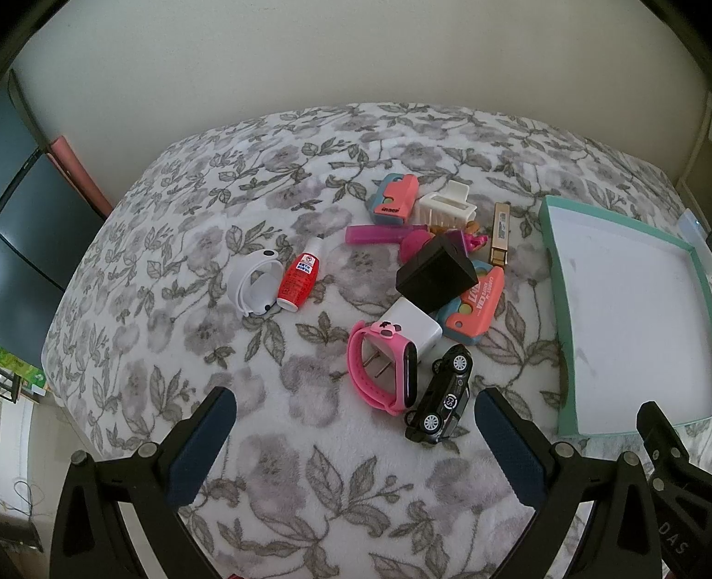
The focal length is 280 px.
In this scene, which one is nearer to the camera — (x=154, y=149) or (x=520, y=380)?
(x=520, y=380)

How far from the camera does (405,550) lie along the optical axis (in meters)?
0.135

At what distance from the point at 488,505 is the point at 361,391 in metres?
0.133

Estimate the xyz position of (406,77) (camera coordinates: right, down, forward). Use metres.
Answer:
(0.096, -0.412, 0.428)

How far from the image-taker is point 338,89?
1.583 feet

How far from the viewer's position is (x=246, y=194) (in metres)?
0.370

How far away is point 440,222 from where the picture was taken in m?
0.261

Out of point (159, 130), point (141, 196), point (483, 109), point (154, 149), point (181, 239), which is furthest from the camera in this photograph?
point (154, 149)

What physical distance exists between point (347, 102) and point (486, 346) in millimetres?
543

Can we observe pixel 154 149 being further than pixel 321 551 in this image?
Yes

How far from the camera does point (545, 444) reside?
2.45 inches

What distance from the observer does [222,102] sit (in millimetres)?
541

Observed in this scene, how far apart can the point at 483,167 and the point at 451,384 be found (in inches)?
11.08

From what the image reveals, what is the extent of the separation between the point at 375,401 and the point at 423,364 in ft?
0.156

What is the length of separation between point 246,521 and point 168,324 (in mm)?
231

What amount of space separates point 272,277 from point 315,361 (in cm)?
9.7

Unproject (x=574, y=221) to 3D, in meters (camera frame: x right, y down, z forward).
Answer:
(0.247, -0.082, 0.244)

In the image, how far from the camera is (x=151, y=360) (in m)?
0.255

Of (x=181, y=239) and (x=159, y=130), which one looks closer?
(x=181, y=239)

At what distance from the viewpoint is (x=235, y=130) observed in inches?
20.95

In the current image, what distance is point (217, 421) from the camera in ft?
0.281

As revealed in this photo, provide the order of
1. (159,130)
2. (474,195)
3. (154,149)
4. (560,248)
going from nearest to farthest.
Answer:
(560,248), (474,195), (159,130), (154,149)

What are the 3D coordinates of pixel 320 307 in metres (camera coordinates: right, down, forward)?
(-0.032, 0.016, 0.251)
